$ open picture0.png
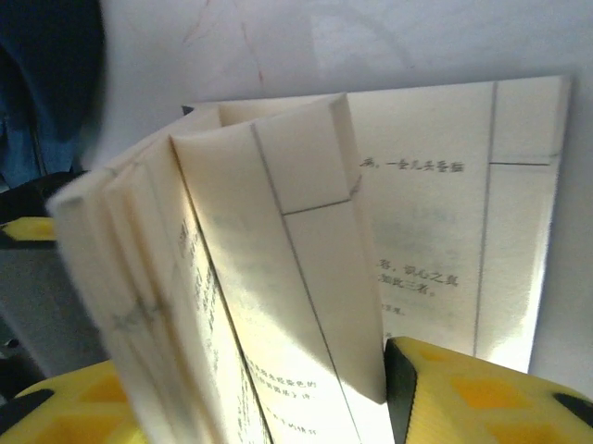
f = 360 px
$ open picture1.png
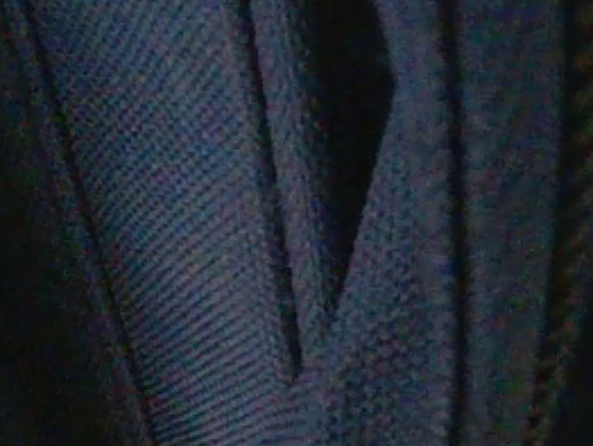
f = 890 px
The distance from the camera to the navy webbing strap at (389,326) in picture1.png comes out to 64 mm.
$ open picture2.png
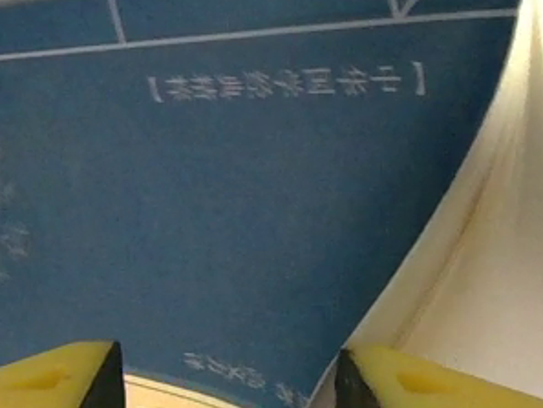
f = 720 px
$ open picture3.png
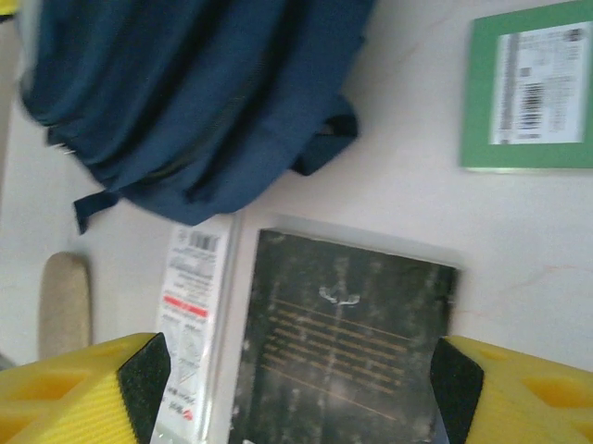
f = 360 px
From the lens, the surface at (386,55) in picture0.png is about 93 mm away.
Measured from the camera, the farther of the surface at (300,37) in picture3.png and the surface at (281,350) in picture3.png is the surface at (281,350) in picture3.png.
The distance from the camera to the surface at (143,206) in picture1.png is 93 mm.
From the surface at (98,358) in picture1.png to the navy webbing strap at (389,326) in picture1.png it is 53 mm.
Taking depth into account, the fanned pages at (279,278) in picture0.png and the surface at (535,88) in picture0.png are 67 mm apart.
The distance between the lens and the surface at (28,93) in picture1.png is 94 mm.
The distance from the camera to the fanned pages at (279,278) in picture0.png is 76 mm.
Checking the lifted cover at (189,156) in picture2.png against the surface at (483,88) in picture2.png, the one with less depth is the surface at (483,88) in picture2.png.
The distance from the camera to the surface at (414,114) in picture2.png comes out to 103 mm.
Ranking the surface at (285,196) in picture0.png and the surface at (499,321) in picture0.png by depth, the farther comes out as the surface at (499,321) in picture0.png.
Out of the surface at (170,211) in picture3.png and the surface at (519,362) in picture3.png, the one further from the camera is the surface at (170,211) in picture3.png.
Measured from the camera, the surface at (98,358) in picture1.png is 107 mm away.
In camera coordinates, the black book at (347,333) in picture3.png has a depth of 248 mm.
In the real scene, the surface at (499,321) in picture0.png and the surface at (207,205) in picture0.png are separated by 85 mm, point to point.
